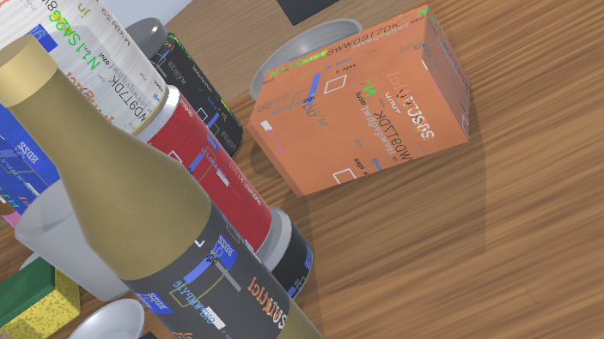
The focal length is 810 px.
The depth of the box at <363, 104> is 0.523 m.
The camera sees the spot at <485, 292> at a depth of 0.425 m.
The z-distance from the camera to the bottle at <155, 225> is 0.373 m.
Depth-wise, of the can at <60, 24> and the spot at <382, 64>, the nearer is the can at <60, 24>.
